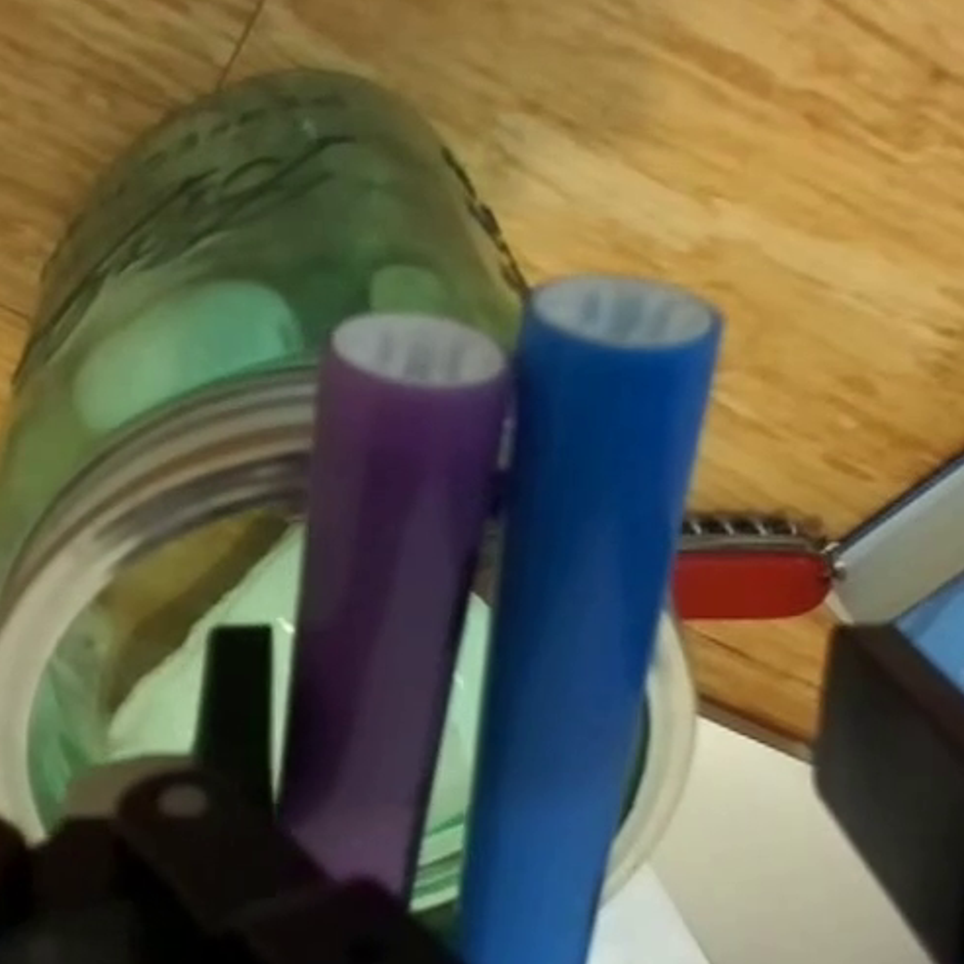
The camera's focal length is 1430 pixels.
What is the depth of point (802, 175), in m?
0.31
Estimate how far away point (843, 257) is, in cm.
31.6
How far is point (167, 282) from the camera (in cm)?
19.5
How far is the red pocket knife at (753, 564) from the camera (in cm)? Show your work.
Actual size ≈ 2.5 cm
Opposite edges: (753, 515), (753, 618)
Size in the image = 618 - 515 = 103 px
Distance from the camera = focal length · actual size / size in the image = 1430 · 2.5 / 103 = 34.7 cm
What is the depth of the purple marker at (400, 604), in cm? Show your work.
Actual size ≈ 1.6 cm
Opposite edges: (300, 588), (466, 616)
Size in the image = √((466 - 300)² + (616 - 588)²) = 168 px
Distance from the camera = focal length · actual size / size in the image = 1430 · 1.6 / 168 = 13.6 cm
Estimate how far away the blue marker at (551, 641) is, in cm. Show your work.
Actual size ≈ 1.6 cm
Opposite edges: (494, 631), (654, 661)
Size in the image = √((654 - 494)² + (661 - 631)²) = 163 px
Distance from the camera = focal length · actual size / size in the image = 1430 · 1.6 / 163 = 14.0 cm
